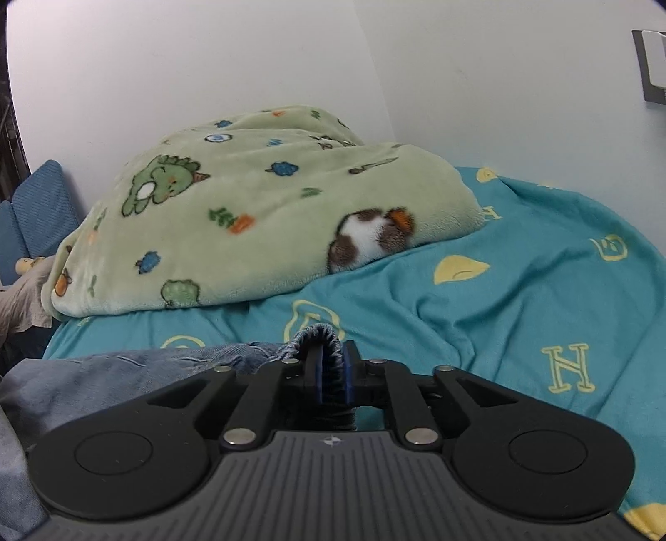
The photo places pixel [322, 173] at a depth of 51 centimetres.
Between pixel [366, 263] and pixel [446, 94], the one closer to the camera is pixel [366, 263].
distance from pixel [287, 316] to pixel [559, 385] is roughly 26 centimetres
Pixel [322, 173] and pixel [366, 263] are 24 centimetres apart.
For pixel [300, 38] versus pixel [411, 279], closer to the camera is pixel [411, 279].
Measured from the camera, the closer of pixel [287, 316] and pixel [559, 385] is pixel [559, 385].
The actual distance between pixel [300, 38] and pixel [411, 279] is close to 98 centimetres.
